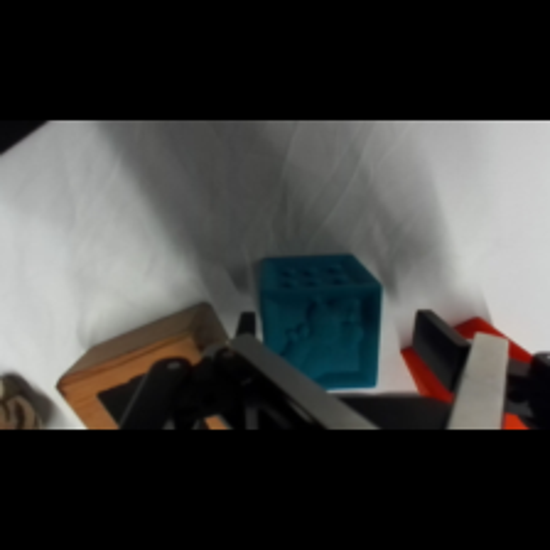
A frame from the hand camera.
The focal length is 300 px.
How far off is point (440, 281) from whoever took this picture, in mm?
I'd estimate 180 millimetres.
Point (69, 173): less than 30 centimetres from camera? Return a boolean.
True
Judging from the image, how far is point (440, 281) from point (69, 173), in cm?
It's about 22.0 centimetres.
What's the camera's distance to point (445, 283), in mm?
About 180 millimetres from the camera.
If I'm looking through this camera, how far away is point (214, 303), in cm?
Roughly 18.4 centimetres from the viewpoint.
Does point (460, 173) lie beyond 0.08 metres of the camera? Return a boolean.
True
